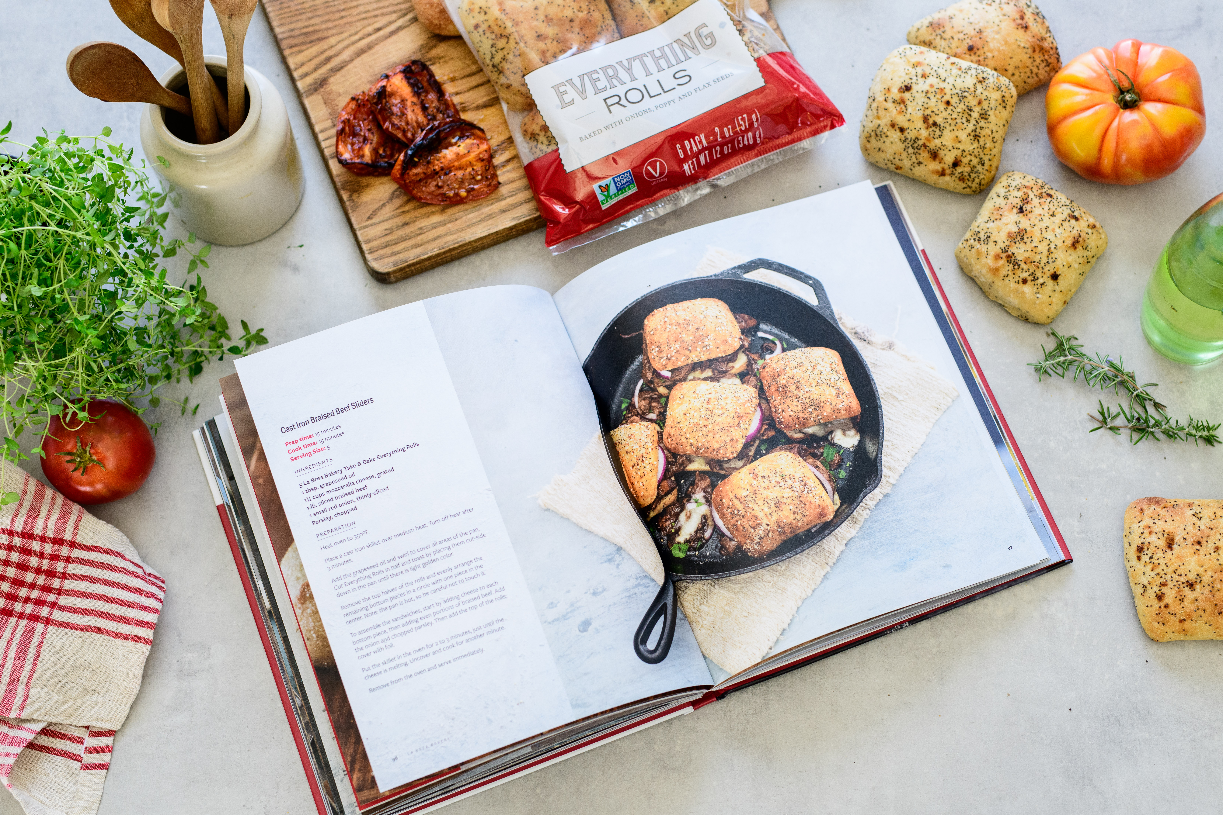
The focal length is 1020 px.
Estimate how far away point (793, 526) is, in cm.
56.8
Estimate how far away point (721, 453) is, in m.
0.574
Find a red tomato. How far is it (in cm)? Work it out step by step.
Pixel: (1125, 112)
Opposite edges: (1047, 127), (1201, 98)
Apparent span = √((1201 - 1047)² + (127 - 98)²) = 157 px
True span ≈ 9.3 cm
Distance = focal length × true span / apparent span = 1020 × 9.3 / 157 = 60.4 cm
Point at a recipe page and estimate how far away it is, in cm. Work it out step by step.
Pixel: (454, 528)
Opposite edges: (373, 315), (527, 737)
Apparent span = √((527 - 373)² + (737 - 315)²) = 449 px
True span ≈ 24.6 cm
Distance = focal length × true span / apparent span = 1020 × 24.6 / 449 = 55.9 cm
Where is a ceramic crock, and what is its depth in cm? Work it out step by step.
Pixel: (229, 166)
Opposite edges: (168, 71), (270, 232)
Apparent span = √((270 - 168)² + (232 - 71)²) = 191 px
True span ≈ 10.6 cm
Distance = focal length × true span / apparent span = 1020 × 10.6 / 191 = 56.6 cm
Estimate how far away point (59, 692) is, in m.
0.558
